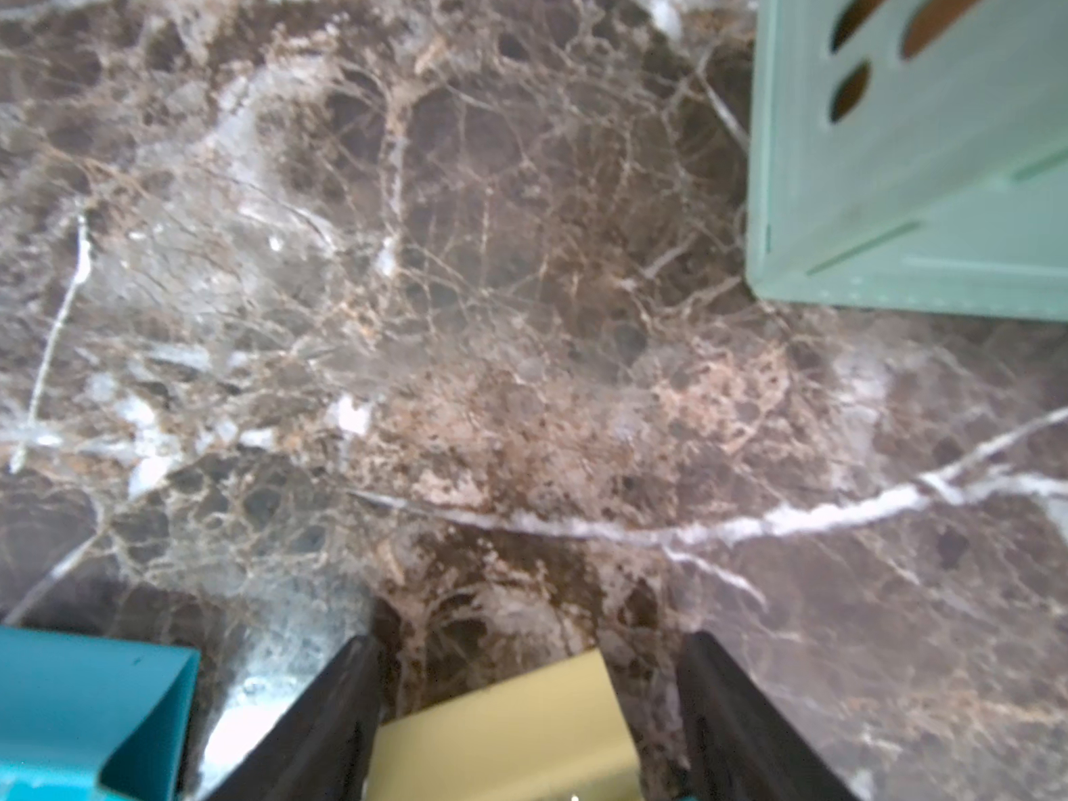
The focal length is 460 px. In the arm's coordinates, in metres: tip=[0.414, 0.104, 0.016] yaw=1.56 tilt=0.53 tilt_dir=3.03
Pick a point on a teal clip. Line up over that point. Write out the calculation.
Teal clip: at (19, 705)
Going straight down, the gripper lands at: (526, 653)
Gap right in the picture ≈ -0.091 m
Gap up in the picture ≈ -0.001 m
Picture right, in the arm's axes = (cos(yaw), sin(yaw)) = (cos(1.56), sin(1.56)) = (0.011, 1.000)
Picture up, in the arm's axes = (-sin(yaw), cos(yaw)) = (-1.000, 0.011)
Move = gap right · picture right + gap up · picture up = -0.091 · (0.011, 1.000) + (-0.001) · (-1.000, 0.011) = (0.000, -0.091) m
New position = tip + move = (0.414, 0.104) + (0.000, -0.091) = (0.414, 0.013) m
Distance to move = √(0.000² + (-0.091)²) = 0.091 m
Already lined up (within 0.02 m)? 0.091 ≥ 0.02, so no
